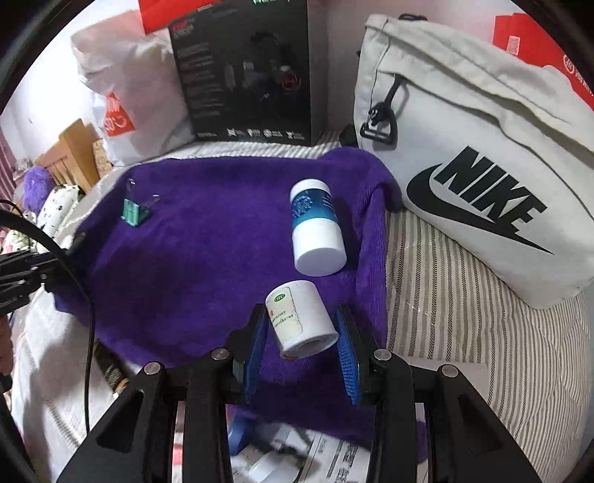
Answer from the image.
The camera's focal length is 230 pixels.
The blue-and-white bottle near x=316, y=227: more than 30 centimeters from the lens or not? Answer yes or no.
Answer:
No.
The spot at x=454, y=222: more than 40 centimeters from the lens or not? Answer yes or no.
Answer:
No.
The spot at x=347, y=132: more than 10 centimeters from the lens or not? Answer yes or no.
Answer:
Yes.
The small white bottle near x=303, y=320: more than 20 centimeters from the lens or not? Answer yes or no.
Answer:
No.
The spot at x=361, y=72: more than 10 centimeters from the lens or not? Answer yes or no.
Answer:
Yes.
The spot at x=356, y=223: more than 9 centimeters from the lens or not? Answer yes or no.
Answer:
Yes.
